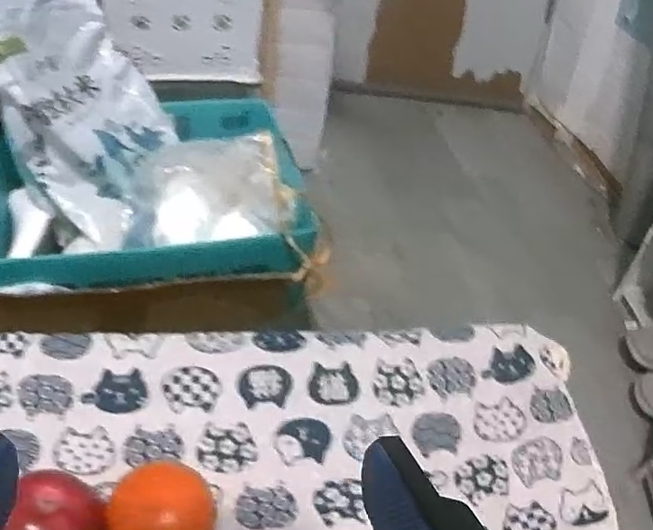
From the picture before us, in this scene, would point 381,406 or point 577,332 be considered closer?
point 381,406

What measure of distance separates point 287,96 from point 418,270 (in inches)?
17.85

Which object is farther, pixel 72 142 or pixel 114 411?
pixel 72 142

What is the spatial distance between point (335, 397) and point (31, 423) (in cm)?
22.2

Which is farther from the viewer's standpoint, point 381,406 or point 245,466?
point 381,406

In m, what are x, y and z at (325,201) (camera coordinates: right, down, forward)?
(-0.001, -0.142, 1.249)

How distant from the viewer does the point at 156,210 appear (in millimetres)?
555

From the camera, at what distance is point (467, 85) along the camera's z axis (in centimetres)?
173.2

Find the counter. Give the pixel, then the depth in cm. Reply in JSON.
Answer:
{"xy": [394, 395], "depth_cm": 41.0}

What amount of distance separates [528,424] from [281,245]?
11.46 inches

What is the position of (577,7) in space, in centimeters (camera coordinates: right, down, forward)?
(82.6, -78.7, 148.3)

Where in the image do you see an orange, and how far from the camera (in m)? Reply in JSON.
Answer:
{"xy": [160, 512], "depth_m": 0.277}

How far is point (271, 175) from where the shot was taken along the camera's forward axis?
51.3 centimetres

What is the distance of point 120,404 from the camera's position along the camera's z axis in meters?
0.366

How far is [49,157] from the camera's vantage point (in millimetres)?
529

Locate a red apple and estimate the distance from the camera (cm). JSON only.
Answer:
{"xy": [51, 527], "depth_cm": 24.9}

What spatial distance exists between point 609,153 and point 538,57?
15.90 inches

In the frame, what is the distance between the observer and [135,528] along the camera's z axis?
0.892 ft

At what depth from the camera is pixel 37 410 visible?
346 mm

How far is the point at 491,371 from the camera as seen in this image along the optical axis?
43.4 cm
